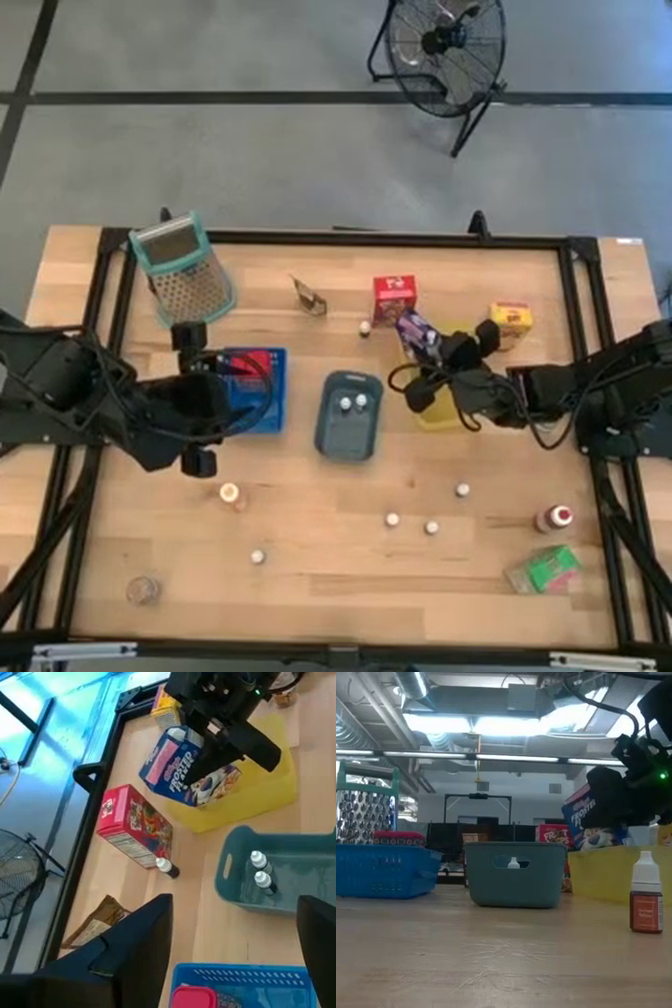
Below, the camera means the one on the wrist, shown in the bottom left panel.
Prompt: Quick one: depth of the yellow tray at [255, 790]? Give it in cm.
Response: 44.2 cm from the camera.

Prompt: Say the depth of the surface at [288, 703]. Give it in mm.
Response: Depth: 561 mm.

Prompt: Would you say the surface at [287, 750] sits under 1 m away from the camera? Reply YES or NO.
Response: YES

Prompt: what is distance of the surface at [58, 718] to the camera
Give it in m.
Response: The surface at [58, 718] sits about 3.076 m away.

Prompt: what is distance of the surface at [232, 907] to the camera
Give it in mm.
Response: Maybe 437 mm.

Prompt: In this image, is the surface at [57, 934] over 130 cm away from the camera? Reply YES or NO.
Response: NO

